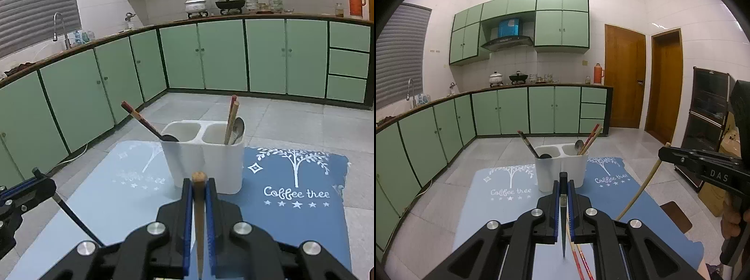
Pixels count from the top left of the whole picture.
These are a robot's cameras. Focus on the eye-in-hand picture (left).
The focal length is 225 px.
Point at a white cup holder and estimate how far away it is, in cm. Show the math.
Pixel: (203, 162)
Opposite edges: (165, 157), (243, 157)
Apparent span = 243 - 165 = 78 px
Actual span ≈ 14.4 cm
Depth = focal length * actual span / apparent span = 225 * 14.4 / 78 = 41.5 cm
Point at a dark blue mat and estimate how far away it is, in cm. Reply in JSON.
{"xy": [300, 221], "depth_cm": 33.7}
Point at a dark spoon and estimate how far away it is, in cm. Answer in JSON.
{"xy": [147, 124], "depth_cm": 37.5}
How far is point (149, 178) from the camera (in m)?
0.495
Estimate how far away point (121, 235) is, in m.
0.362
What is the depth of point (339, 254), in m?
0.261
